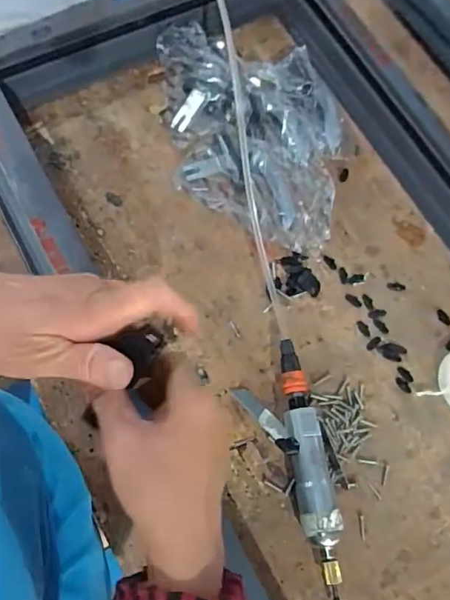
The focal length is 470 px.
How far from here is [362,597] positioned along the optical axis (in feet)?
1.524

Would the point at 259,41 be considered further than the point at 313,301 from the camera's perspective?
Yes

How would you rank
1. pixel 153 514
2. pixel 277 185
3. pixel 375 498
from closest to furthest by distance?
pixel 153 514, pixel 375 498, pixel 277 185

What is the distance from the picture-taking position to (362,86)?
72.0cm

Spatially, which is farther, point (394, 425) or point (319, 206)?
point (319, 206)

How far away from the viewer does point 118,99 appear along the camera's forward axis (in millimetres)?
707

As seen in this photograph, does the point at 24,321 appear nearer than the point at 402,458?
Yes

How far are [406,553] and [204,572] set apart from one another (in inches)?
14.14

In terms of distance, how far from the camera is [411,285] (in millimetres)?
623

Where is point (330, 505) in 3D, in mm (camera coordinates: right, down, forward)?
(108, 211, 462)

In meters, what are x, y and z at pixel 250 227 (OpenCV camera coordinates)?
(0.030, -0.090, 0.635)

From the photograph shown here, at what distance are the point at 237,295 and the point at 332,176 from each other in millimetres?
210

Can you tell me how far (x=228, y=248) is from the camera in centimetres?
62.5

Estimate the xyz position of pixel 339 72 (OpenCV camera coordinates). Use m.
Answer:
(0.159, -0.316, 0.743)

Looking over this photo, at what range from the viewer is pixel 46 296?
274 millimetres

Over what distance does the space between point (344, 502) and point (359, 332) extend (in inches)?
8.11

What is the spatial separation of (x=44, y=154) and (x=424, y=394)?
0.587 meters

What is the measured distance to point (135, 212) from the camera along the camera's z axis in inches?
25.00

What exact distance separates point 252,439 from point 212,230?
0.912ft

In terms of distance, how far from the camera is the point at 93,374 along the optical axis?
25.7 centimetres

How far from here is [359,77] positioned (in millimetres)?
720

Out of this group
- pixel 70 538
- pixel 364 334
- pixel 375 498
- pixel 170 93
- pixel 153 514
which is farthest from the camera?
pixel 170 93

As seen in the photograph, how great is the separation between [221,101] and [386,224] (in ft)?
0.890
